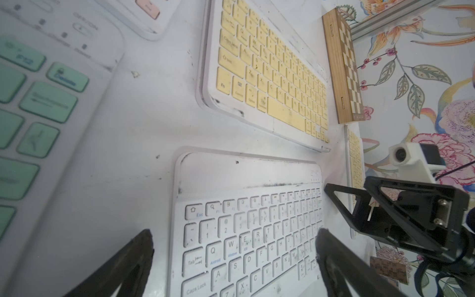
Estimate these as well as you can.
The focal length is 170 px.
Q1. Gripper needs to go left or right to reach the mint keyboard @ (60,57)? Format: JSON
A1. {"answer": "left"}

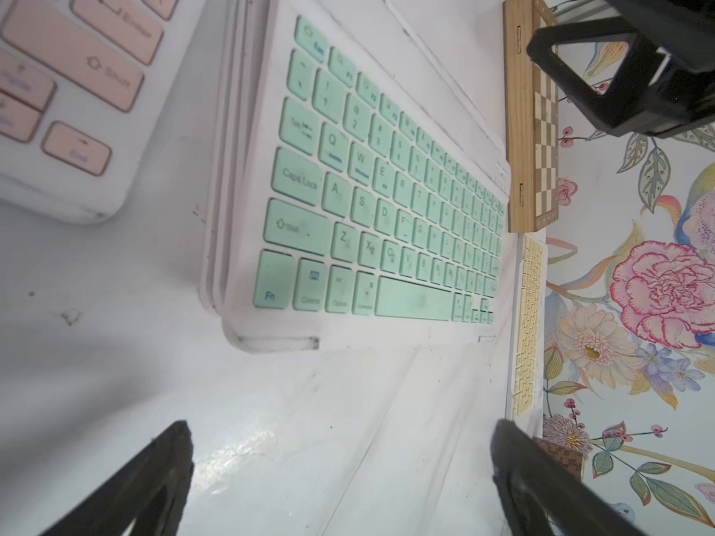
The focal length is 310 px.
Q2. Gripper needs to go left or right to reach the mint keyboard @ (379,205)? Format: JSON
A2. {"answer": "right"}

